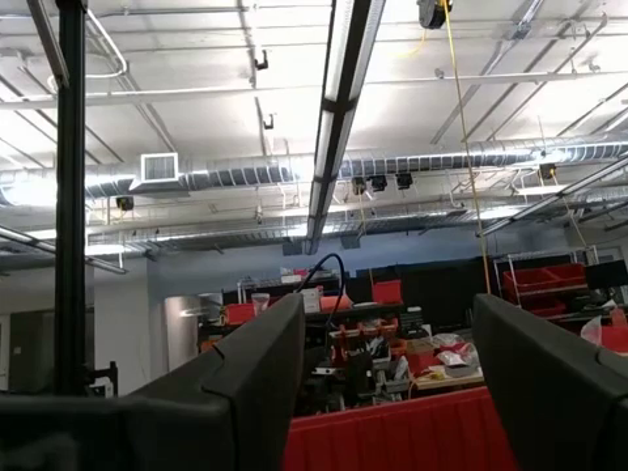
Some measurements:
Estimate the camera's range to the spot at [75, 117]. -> The camera is 2.7 feet from the spot at [75, 117].
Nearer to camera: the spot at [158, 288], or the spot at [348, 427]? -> The spot at [348, 427] is closer to the camera.
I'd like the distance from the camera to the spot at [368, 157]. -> Estimated at 12.4 feet.
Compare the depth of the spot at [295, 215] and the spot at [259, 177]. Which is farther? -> the spot at [295, 215]
